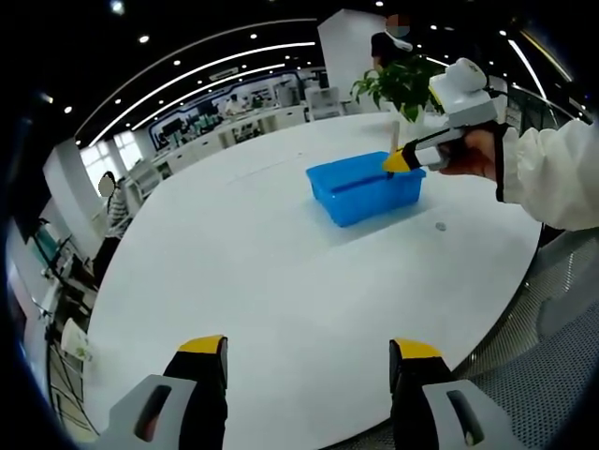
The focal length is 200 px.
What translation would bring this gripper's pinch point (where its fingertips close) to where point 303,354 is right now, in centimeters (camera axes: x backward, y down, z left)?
(-4.5, 4.3, 1.0)

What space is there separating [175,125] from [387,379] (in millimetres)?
5997

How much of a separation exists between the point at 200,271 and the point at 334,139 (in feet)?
1.943

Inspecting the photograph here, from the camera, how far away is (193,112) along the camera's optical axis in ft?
12.355

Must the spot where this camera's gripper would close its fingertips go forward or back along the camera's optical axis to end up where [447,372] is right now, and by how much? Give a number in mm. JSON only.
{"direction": "back", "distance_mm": 56}

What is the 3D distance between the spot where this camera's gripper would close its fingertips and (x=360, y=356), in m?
0.067

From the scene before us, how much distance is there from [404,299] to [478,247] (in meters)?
0.147

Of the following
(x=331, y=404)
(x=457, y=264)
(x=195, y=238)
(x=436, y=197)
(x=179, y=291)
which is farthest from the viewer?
(x=195, y=238)

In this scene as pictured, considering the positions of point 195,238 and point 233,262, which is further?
point 195,238

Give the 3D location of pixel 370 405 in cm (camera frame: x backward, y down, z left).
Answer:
(-11.6, 13.2, -4.8)

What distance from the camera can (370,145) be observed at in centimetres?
51.8

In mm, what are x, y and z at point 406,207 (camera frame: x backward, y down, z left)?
(-283, -57, -151)

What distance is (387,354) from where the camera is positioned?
146mm

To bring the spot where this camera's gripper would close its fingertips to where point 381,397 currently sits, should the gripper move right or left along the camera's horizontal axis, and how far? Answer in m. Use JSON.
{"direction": "right", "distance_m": 0.054}

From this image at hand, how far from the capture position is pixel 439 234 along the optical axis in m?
0.231

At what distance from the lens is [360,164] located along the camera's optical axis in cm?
33.7

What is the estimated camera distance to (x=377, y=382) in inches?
5.09

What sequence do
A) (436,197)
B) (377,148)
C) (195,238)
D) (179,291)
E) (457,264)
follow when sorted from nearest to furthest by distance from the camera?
(457,264)
(179,291)
(436,197)
(195,238)
(377,148)

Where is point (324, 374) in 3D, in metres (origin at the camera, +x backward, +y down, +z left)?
(-0.144, 0.113, -0.012)

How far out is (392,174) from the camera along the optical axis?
0.258 metres

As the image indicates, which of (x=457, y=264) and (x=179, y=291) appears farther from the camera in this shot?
(x=179, y=291)

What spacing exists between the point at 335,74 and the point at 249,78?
2.968 m

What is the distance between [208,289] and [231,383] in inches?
5.22

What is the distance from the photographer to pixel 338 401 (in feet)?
0.407

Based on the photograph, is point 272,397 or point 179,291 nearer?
point 272,397

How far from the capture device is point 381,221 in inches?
10.65

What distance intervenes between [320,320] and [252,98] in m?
5.926
